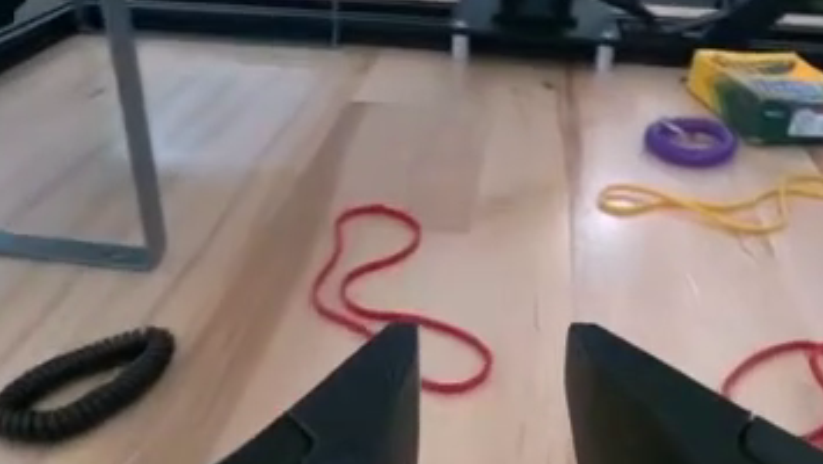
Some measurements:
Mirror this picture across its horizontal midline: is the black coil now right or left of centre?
left
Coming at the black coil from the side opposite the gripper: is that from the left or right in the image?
left
